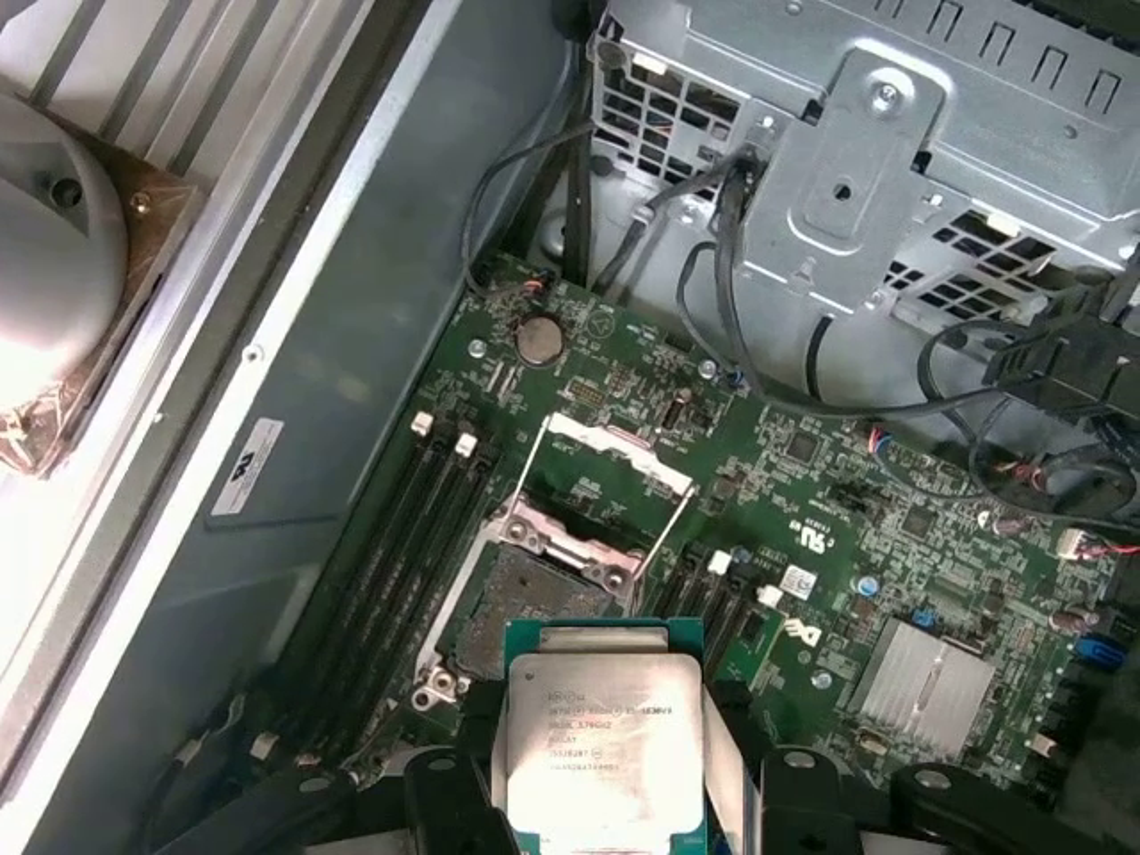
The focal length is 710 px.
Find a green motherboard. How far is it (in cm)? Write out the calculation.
Position in the image: (832, 560)
Edge pixels: (379, 463), (1021, 772)
Apparent size = √((1021 - 379)² + (772 - 463)²) = 712 px
Physical size ≈ 30.2 cm
Distance from the camera = focal length × physical size / apparent size = 710 × 30.2 / 712 = 30.1 cm
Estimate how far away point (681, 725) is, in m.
0.156
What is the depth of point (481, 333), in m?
0.312
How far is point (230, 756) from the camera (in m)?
0.299
